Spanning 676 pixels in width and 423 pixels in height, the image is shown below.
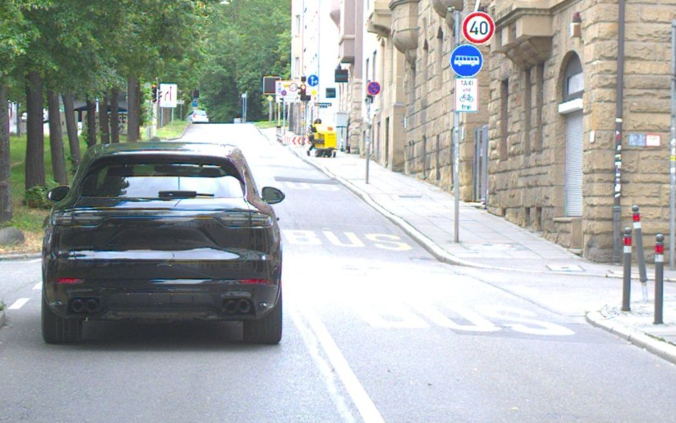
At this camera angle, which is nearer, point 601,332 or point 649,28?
point 601,332

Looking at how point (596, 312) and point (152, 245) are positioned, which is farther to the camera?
point (596, 312)

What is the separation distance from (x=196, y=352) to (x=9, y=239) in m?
19.5

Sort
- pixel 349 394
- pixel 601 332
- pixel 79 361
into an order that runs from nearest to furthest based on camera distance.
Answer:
pixel 349 394, pixel 79 361, pixel 601 332

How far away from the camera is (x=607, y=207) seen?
123 ft

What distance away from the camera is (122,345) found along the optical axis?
18.1m

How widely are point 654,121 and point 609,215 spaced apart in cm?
172

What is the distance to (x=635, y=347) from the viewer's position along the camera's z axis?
65.7ft

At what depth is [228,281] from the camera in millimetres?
17089

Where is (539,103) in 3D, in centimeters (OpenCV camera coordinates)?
(413, -221, 4553)

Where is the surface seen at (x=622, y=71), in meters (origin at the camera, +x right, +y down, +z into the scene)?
(4.69, -2.29, 36.67)

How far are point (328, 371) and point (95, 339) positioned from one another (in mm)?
2255

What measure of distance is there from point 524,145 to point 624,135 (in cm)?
1195

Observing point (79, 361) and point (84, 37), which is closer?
point (79, 361)

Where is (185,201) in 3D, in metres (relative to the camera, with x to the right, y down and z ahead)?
(-1.19, -0.08, 17.13)

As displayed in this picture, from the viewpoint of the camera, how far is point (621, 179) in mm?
36710

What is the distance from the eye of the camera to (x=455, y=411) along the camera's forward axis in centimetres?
1419

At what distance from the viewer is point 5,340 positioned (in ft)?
60.7

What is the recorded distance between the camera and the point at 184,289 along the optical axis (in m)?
17.0

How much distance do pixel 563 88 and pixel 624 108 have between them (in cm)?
669

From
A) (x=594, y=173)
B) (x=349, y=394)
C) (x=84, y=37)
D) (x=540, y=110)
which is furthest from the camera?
(x=540, y=110)

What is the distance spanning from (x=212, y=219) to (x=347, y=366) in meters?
1.56

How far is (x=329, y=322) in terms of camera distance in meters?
21.4
